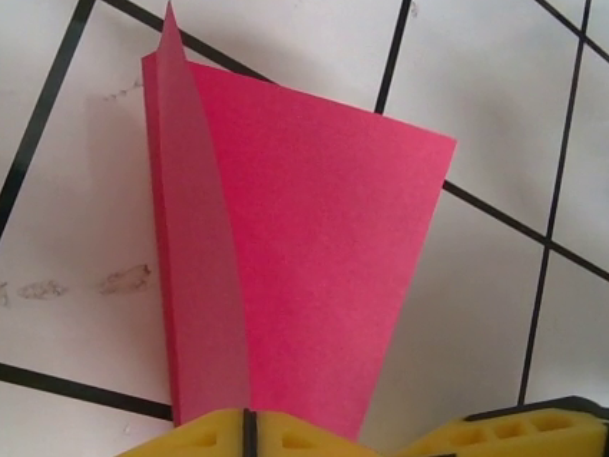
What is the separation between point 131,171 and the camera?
0.483ft

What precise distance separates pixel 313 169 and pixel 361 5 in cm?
8.1

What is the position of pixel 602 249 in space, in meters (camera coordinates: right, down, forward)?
(0.133, 0.010, 0.268)

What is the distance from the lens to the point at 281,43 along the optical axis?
178 millimetres

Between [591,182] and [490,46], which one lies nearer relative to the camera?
[490,46]

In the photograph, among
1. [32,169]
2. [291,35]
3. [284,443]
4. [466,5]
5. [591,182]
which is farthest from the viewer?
[591,182]

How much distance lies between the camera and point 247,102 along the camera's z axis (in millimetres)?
141

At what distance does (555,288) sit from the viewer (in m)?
0.247

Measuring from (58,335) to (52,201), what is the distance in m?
0.033

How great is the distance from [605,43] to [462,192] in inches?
4.99

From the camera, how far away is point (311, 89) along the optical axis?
183mm

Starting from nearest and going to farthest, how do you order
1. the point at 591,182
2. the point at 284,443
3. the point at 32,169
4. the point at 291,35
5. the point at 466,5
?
the point at 284,443 → the point at 32,169 → the point at 291,35 → the point at 466,5 → the point at 591,182

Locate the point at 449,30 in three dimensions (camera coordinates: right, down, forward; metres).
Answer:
(0.054, -0.075, 0.222)

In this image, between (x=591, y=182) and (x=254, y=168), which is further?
(x=591, y=182)

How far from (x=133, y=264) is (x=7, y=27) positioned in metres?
0.067

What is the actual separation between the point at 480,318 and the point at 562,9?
0.147 metres

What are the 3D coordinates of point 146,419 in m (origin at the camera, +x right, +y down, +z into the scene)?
(-0.041, 0.050, 0.145)

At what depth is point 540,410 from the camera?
0.176 meters

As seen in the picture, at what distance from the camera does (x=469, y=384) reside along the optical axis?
214 mm

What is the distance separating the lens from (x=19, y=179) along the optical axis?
5.16 inches

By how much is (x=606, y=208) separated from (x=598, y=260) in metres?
0.025

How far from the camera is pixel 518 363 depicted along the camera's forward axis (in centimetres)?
23.0

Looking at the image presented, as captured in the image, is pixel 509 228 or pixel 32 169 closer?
pixel 32 169
